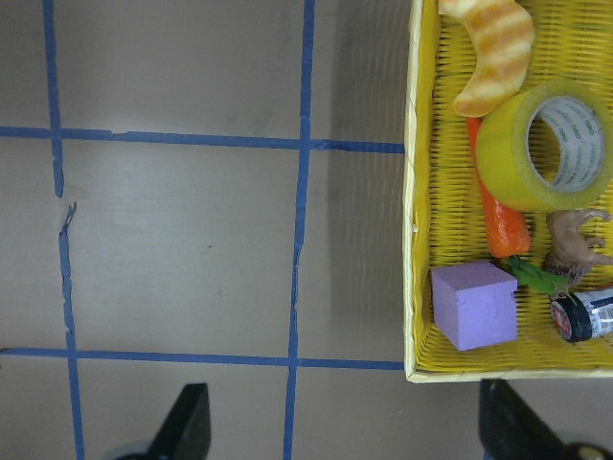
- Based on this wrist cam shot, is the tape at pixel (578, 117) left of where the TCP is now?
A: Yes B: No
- B: No
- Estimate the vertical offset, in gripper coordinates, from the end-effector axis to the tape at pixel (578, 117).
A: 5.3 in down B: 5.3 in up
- B: 5.3 in up
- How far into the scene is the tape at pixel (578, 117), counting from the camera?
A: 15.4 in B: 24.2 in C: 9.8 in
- A: 15.4 in
